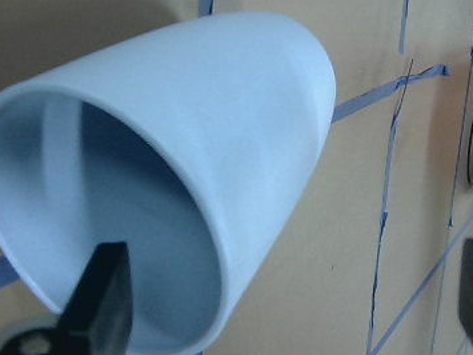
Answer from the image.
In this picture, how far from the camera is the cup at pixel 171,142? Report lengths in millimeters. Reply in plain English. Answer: The estimated depth of the cup at pixel 171,142 from the camera is 135 mm.
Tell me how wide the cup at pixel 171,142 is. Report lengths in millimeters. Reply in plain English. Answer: Side to side, the width of the cup at pixel 171,142 is about 76 mm.
